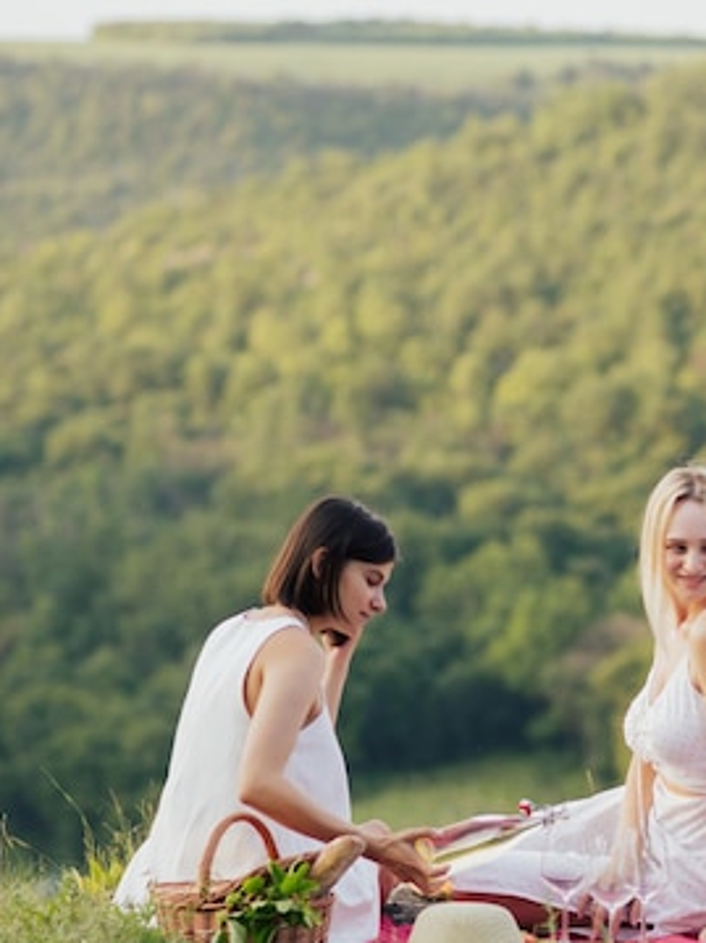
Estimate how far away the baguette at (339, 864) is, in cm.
466.4
